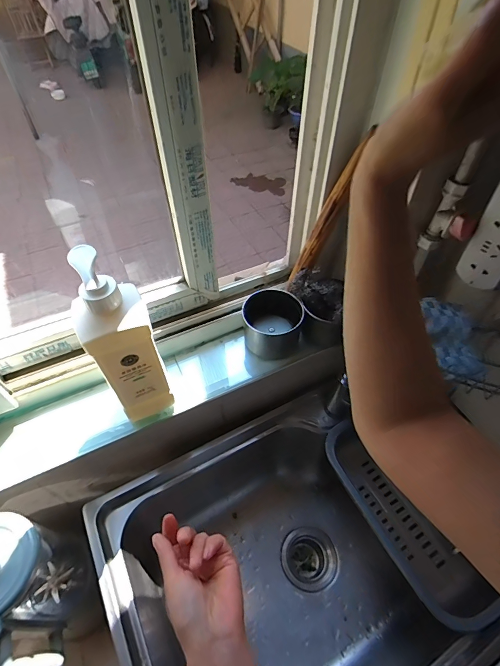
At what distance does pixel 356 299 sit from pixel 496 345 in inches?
14.57

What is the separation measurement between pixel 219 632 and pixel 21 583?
27.8 cm

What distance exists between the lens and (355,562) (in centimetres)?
70.0

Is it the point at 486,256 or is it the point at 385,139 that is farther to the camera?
the point at 486,256

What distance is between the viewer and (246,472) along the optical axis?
81.6 centimetres

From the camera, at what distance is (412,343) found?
0.919ft

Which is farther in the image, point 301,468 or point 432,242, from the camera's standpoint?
point 301,468

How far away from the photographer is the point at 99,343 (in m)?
0.40

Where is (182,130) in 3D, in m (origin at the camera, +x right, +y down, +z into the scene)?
(-0.081, -0.243, 0.428)

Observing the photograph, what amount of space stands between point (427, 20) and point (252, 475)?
80.2 centimetres

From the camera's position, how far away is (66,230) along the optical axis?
57.0 cm

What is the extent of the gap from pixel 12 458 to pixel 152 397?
222 mm

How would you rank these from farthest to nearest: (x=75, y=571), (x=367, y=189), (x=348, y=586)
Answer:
(x=348, y=586)
(x=75, y=571)
(x=367, y=189)

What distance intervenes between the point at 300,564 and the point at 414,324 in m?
0.69

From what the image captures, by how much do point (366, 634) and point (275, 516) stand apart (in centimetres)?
24.7

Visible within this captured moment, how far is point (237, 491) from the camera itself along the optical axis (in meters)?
0.78

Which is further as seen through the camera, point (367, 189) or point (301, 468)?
point (301, 468)

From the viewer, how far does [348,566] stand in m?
0.70

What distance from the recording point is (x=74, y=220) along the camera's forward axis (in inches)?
22.43

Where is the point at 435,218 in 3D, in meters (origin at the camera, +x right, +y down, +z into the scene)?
(0.253, -0.156, 0.486)

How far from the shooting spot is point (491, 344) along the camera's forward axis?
1.754 feet

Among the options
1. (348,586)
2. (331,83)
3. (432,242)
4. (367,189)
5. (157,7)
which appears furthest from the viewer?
(348,586)

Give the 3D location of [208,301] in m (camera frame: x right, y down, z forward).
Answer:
(-0.077, -0.059, 0.663)
